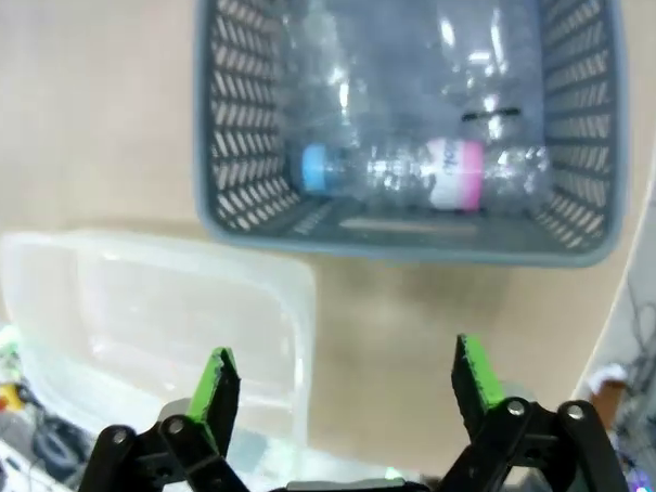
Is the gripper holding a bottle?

No, it's empty.

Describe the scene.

A grey basket holding clear plastic bottles sits on a light tan surface, with a translucent empty container to its lower left. Two black gripper fingers with green pads reach in from the bottom edge. Cables and other clutter are visible near the lower corners.

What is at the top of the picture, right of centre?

It is a grey plastic basket with slotted sides, holding clear plastic bottles.

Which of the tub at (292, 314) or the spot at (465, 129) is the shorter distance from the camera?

spot at (465, 129)

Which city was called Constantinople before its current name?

Istanbul

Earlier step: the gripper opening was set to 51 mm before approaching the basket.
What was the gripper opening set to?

51 mm

